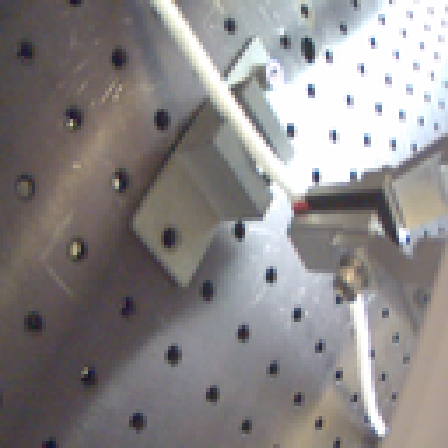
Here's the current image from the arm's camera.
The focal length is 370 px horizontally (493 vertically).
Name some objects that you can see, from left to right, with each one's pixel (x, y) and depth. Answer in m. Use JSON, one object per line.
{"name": "white cable", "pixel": [183, 36], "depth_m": 0.115}
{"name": "gray metal bracket", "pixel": [208, 180], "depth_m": 0.134}

